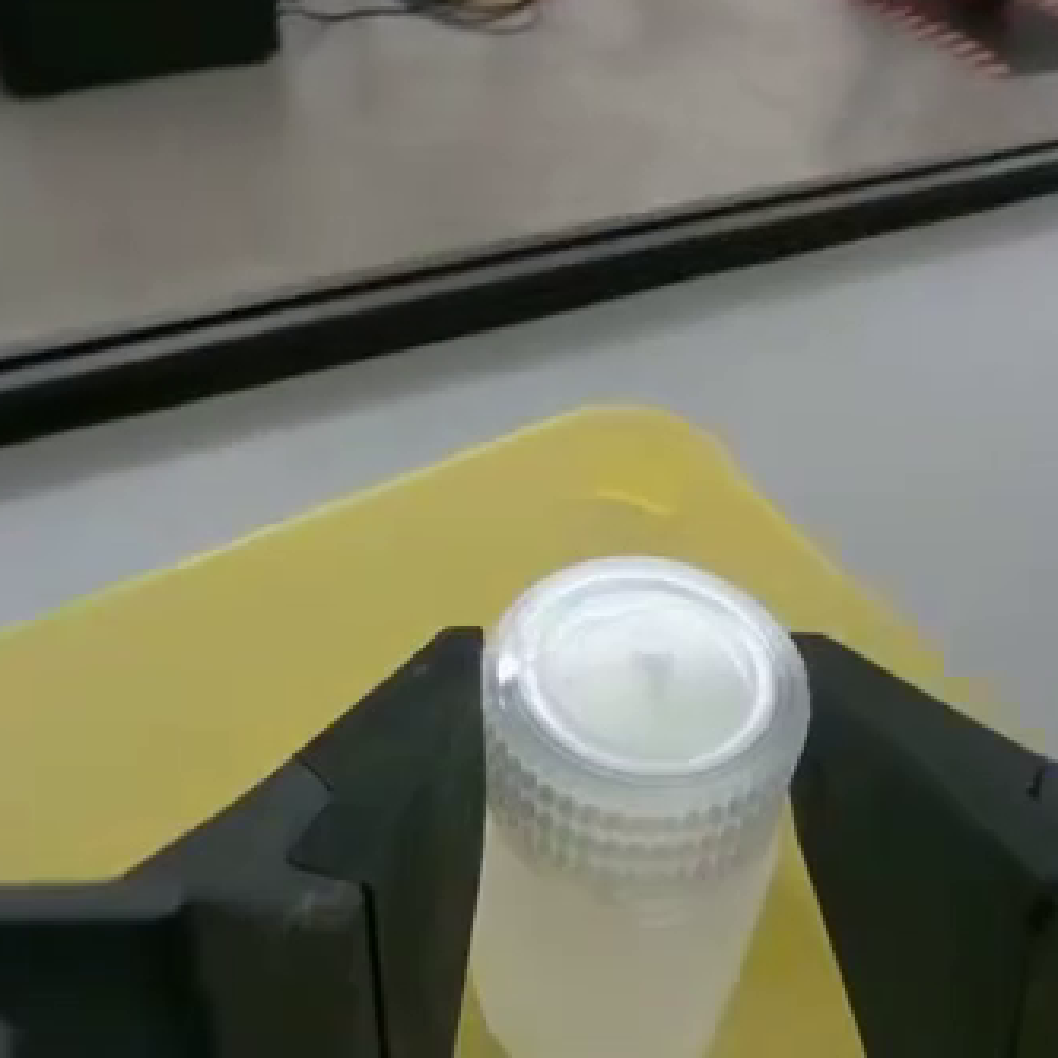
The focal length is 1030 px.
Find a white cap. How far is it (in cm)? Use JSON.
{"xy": [646, 710], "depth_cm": 9.3}
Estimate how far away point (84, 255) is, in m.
1.722
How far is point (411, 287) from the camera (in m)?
0.294
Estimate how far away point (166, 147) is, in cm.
197.7
